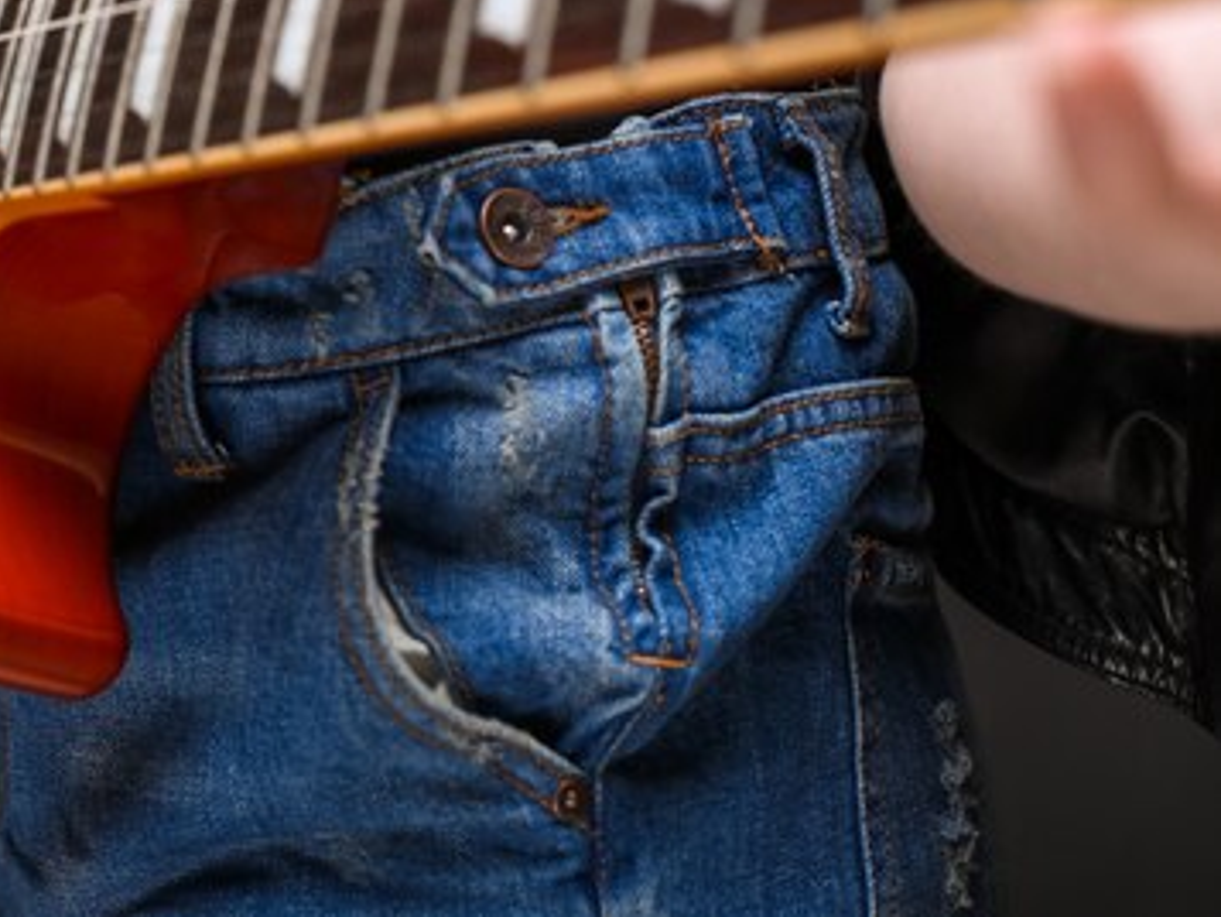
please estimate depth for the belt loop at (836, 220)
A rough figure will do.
70 cm.
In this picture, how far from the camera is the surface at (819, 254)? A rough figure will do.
70 cm.
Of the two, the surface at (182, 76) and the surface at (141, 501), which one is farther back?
The surface at (141, 501).
